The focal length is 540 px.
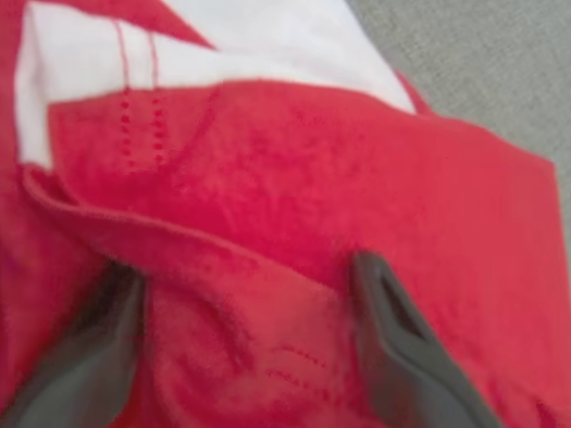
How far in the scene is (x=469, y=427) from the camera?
0.228 ft

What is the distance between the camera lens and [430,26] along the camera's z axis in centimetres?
16.9

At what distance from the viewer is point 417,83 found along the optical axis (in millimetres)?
159

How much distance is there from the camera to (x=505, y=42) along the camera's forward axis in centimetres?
18.6

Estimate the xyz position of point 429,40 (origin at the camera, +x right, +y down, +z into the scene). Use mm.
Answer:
(44, -53, 167)

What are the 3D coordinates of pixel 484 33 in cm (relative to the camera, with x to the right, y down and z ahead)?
(6.6, -6.0, 18.2)

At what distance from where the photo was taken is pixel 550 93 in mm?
194

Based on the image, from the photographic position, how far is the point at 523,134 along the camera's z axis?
0.18 m

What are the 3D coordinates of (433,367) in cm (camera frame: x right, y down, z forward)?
(2.2, 2.3, 7.8)

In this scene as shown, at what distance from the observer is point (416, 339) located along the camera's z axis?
84 mm

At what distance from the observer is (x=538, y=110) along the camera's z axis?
18.7cm

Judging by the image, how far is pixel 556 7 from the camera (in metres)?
0.21
